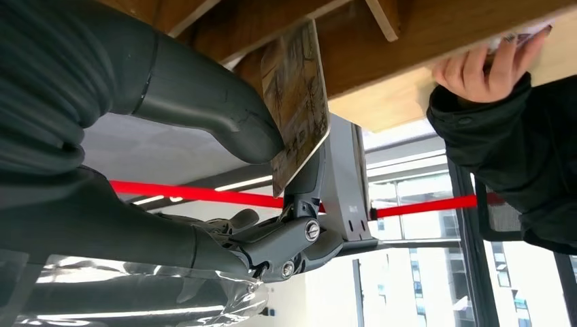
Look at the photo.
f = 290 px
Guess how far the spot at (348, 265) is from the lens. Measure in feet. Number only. 12.9
